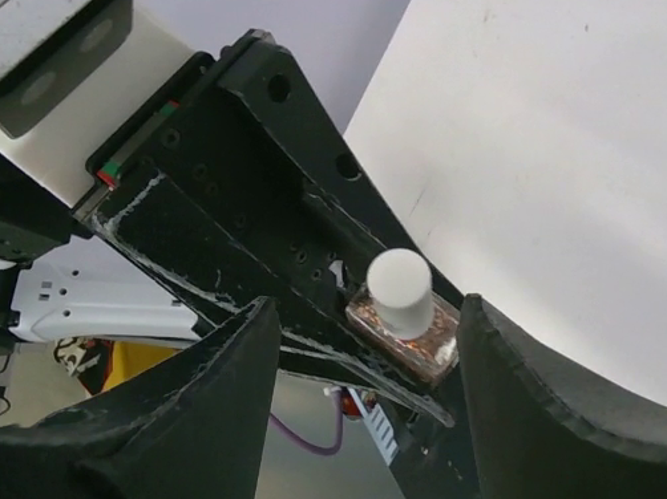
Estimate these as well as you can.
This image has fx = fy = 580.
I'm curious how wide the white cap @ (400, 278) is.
1.4 cm

